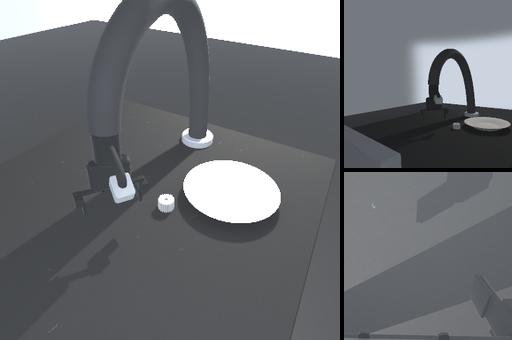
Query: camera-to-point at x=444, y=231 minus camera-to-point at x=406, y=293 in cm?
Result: -3.2
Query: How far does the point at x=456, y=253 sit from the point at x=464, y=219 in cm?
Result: 3.7
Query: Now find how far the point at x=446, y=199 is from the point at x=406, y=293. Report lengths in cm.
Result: 11.7
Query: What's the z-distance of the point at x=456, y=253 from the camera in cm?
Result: 17.1
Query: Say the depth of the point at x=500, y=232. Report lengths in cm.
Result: 16.5
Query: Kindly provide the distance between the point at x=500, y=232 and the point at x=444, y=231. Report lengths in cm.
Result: 5.7
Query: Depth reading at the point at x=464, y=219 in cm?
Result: 15.4
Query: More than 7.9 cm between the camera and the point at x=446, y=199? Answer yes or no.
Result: Yes.
